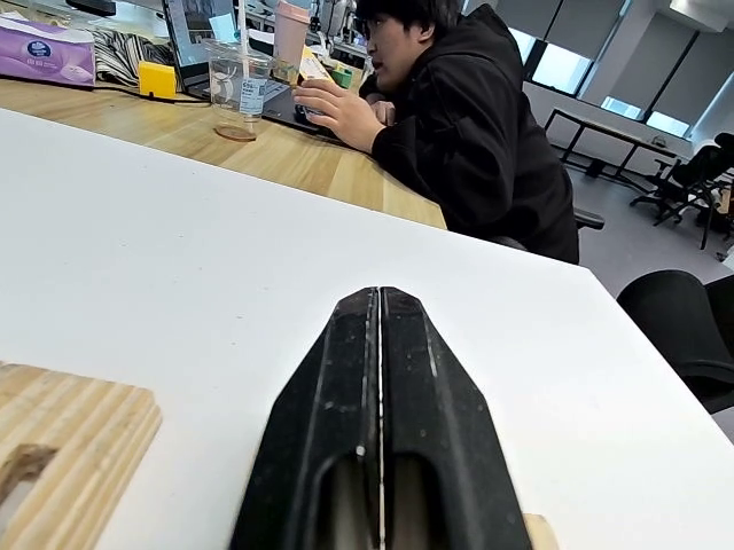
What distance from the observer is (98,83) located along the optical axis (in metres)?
0.591

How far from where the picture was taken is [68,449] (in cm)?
12.8

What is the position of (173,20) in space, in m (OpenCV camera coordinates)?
(-0.380, -0.509, 0.655)

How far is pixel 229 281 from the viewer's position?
0.270m

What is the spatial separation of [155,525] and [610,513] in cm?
24.1

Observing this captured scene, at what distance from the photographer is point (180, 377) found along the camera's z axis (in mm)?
194

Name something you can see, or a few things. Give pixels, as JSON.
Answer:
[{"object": "black chair", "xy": [688, 332]}]

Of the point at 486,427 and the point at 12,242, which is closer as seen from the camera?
the point at 486,427

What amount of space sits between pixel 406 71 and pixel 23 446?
2.797ft

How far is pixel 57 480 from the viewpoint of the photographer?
0.119 m

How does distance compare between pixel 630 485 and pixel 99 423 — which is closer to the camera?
pixel 99 423

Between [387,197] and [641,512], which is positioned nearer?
[641,512]

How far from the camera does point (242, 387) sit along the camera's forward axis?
200 millimetres

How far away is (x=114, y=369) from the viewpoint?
18.6cm

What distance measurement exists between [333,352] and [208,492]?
133 mm

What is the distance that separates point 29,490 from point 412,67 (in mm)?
855

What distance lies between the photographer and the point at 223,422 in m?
0.181

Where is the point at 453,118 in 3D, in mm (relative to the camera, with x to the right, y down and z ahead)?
(138, -295, 605)
